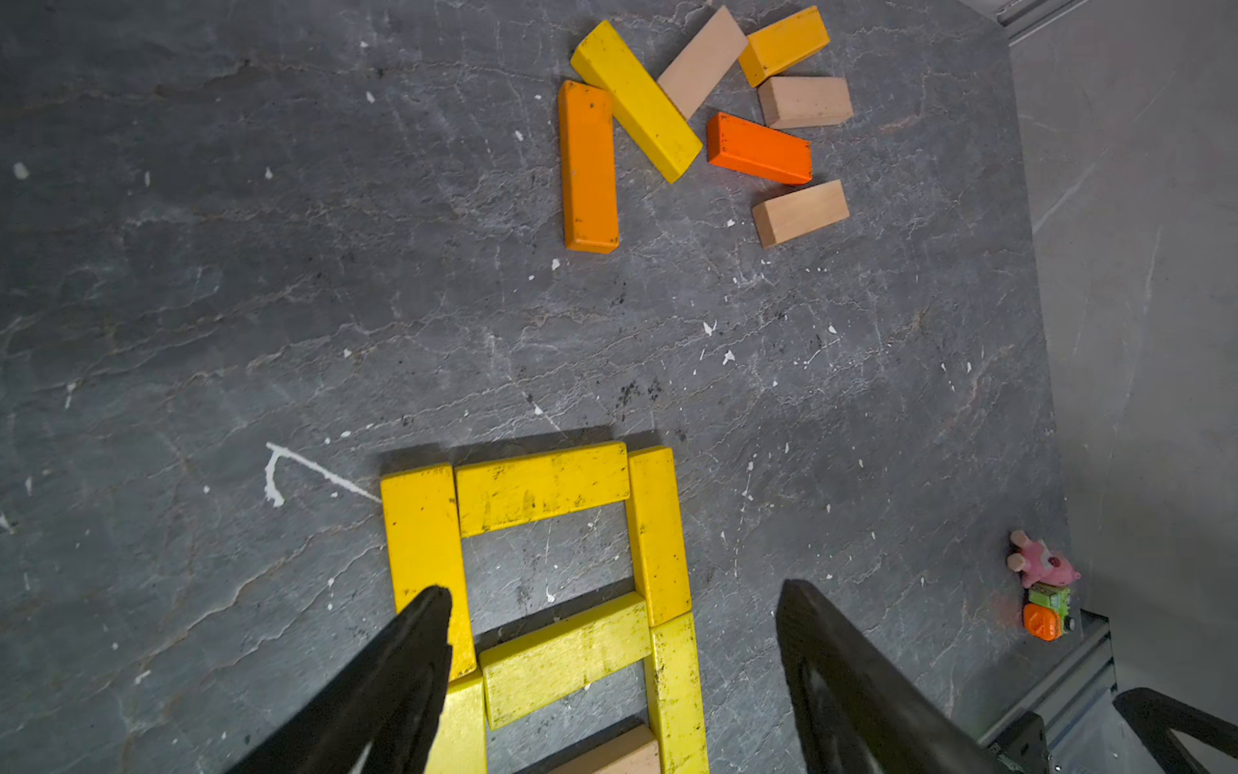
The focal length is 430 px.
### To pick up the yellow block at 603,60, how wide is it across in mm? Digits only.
33

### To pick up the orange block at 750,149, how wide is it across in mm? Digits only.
35

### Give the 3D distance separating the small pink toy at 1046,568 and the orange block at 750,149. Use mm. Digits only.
488

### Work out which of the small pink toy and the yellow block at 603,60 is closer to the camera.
yellow block

